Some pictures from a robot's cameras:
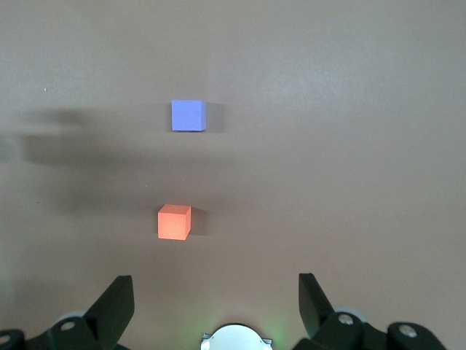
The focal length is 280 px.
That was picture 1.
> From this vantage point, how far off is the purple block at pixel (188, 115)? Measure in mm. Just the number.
562
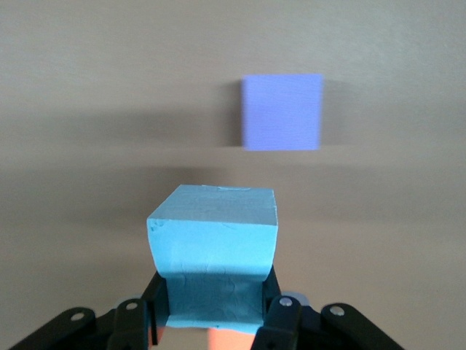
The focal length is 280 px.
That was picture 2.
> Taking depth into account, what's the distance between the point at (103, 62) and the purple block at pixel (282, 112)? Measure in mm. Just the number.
174
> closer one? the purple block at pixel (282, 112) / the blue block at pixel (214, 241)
blue block
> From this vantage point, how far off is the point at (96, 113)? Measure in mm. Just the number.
272
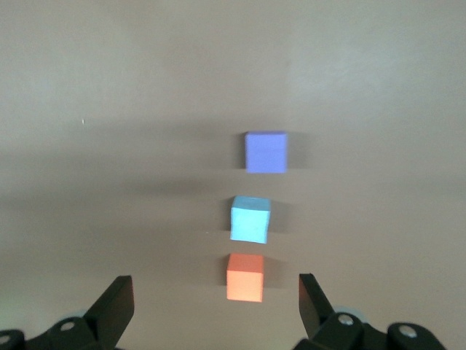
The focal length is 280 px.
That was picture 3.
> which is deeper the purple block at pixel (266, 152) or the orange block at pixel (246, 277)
orange block
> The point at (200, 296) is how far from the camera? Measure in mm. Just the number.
585
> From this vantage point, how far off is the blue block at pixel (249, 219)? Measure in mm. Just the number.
470
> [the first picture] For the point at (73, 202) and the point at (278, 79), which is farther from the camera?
point at (73, 202)
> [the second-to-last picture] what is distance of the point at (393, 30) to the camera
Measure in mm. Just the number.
242
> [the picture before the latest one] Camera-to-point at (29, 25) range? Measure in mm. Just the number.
251
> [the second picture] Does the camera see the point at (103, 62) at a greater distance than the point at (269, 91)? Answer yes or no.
yes
